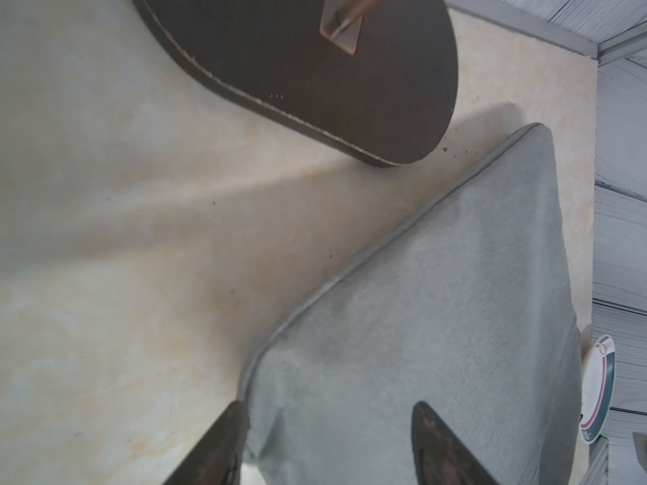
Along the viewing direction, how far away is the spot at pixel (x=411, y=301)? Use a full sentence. The camera is separated from the spot at pixel (x=411, y=301) by 16.8 cm.
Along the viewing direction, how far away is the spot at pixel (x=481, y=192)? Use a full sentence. The camera is separated from the spot at pixel (x=481, y=192) by 21.1 cm.
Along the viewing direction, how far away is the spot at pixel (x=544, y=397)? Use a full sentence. The camera is separated from the spot at pixel (x=544, y=397) by 28.7 cm.
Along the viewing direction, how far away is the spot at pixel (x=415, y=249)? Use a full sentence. The camera is separated from the spot at pixel (x=415, y=249) by 17.4 cm.
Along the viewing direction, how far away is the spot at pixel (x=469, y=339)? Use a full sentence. The camera is separated from the spot at pixel (x=469, y=339) by 19.9 cm.
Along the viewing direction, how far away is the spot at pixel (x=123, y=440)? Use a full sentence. The camera is separated from the spot at pixel (x=123, y=440) by 12.6 cm.
